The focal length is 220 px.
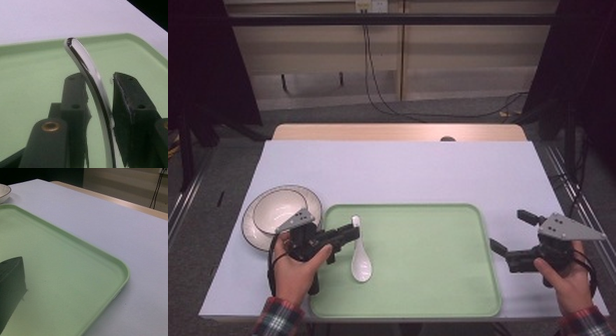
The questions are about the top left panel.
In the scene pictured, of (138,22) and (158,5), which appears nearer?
(138,22)

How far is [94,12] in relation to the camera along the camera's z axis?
1.353 feet

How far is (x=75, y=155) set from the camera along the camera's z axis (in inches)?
3.11

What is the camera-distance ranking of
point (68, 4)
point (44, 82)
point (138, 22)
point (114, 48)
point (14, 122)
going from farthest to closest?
point (138, 22)
point (68, 4)
point (114, 48)
point (44, 82)
point (14, 122)

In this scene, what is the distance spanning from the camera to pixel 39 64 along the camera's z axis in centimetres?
21.9

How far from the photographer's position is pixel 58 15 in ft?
1.07

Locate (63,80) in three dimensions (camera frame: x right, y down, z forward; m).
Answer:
(-0.021, -0.004, 0.219)

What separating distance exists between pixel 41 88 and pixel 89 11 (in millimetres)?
254

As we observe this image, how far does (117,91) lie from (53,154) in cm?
4.5

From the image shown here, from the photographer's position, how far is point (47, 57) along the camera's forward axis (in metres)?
0.23

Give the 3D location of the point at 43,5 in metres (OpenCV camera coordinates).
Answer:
(-0.061, -0.118, 0.328)

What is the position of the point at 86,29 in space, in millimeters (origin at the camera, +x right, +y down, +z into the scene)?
(4, -84, 341)

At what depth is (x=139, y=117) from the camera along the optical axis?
0.08 m

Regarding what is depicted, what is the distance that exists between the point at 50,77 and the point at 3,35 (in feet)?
0.23

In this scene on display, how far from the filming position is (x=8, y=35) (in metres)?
0.23

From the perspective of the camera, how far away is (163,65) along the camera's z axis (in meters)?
0.37

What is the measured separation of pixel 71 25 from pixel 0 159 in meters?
0.23

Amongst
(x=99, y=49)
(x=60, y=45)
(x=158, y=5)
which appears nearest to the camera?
(x=60, y=45)

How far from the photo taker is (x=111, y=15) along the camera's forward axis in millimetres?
445

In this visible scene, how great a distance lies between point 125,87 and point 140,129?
0.070ft

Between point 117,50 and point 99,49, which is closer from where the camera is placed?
point 99,49

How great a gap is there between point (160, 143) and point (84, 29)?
0.954ft

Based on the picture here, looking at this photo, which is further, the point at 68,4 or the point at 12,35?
the point at 68,4
